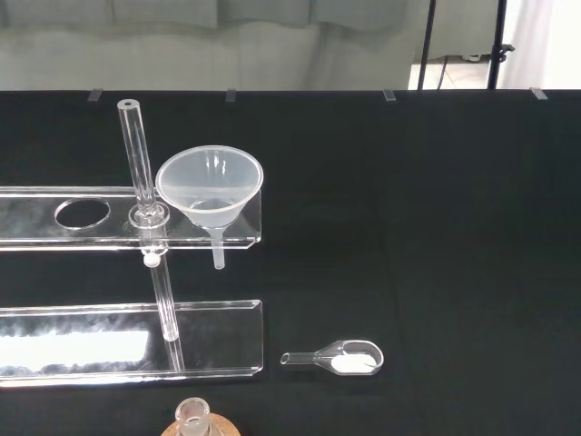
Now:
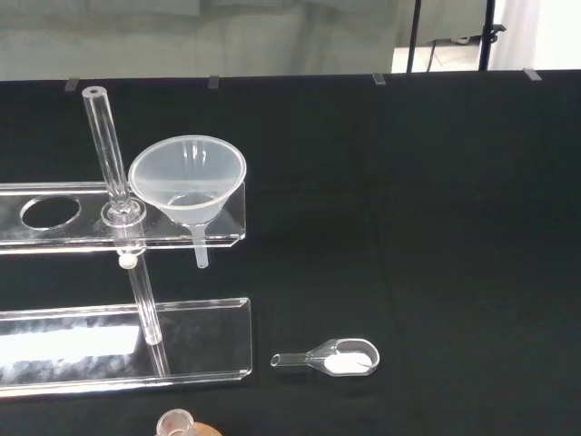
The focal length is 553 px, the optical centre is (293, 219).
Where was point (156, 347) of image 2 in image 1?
[173, 343]
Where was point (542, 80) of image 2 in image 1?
[548, 99]
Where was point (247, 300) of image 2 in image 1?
[259, 302]
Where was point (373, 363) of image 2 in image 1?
[377, 364]
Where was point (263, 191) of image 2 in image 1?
[276, 199]
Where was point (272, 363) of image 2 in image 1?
[282, 361]
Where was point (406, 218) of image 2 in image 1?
[412, 228]
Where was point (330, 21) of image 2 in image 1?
[344, 38]
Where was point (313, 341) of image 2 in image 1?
[320, 341]
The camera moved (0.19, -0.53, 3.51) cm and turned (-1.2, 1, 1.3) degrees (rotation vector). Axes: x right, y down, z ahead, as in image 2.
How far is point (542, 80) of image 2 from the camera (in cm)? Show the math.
In image 1: (548, 99)
Lens distortion: small
With the camera's turn undone = (548, 99) rotated by (1.2, -1, -1.3) degrees = (535, 82)
Shift in x = 535 - 542 = -7 px, too small to triangulate
Depth by eye ~ 101.8 cm
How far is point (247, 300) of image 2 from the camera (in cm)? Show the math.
In image 1: (259, 302)
Lens distortion: small
With the camera's turn undone = (259, 302) rotated by (1.2, -1, -1.3) degrees = (251, 291)
Shift in y = 291 - 300 = -9 px, too small to triangulate
Depth by eye ~ 61.3 cm
